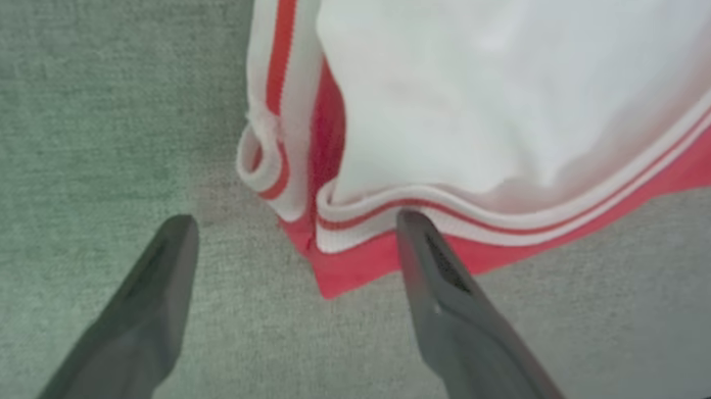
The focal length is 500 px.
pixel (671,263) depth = 19.2 cm
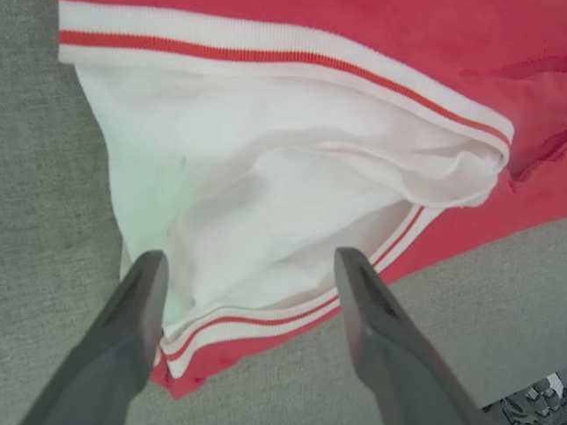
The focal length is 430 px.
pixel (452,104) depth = 18.6 cm
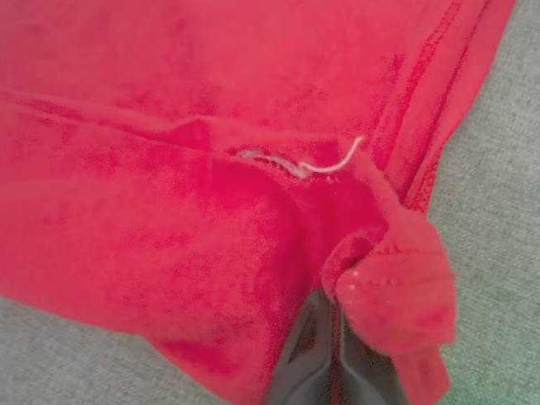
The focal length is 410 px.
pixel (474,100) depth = 12.7 cm
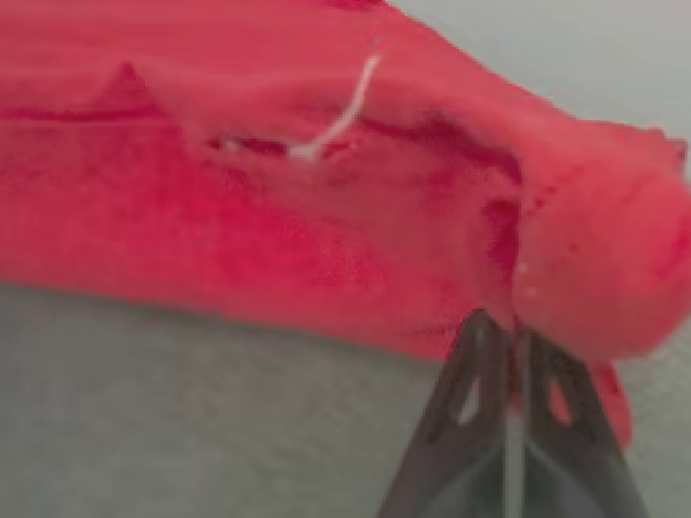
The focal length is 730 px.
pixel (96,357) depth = 22.0 cm
